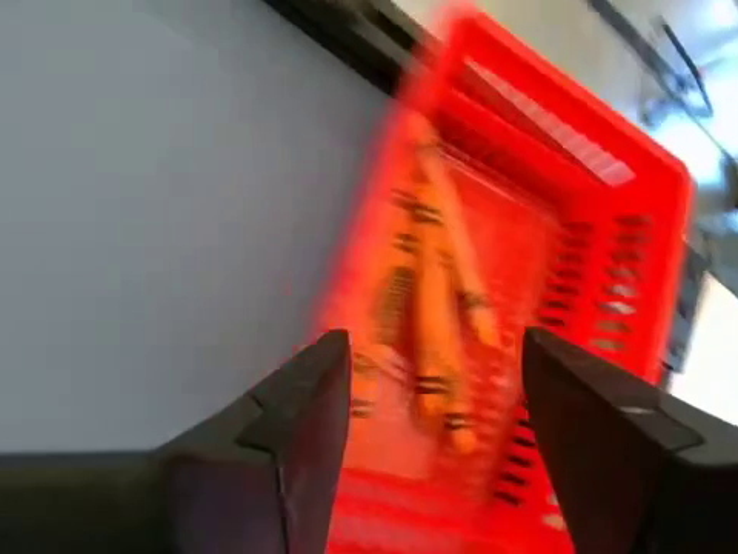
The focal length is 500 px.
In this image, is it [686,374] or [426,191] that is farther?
[686,374]

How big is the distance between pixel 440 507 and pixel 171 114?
0.514 feet

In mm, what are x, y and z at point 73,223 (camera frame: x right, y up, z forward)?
(-83, 15, 144)

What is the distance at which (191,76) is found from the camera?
160 millimetres

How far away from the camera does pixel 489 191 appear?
0.667 ft

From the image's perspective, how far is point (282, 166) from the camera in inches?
6.76

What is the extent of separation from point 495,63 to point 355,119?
0.055 meters

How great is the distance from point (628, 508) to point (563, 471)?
1.9cm

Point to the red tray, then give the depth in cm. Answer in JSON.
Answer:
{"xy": [575, 202], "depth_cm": 20.3}

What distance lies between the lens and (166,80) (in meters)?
0.157

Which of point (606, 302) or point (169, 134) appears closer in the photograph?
point (169, 134)

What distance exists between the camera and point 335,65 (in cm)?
18.2

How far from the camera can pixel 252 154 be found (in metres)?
0.168

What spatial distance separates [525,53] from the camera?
14.9cm

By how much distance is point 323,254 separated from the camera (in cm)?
17.7

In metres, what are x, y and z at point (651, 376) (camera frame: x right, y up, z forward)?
(0.094, -0.033, 0.163)

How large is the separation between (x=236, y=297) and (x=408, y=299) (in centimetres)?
6.1

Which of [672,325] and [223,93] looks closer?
[223,93]
